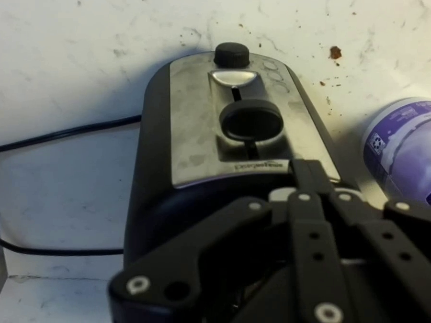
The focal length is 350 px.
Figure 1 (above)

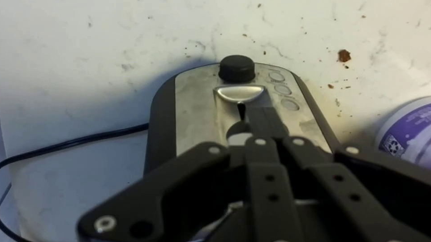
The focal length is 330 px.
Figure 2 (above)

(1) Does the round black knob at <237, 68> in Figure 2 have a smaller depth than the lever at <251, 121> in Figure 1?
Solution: No
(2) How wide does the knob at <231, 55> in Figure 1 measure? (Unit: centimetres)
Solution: 2.8 centimeters
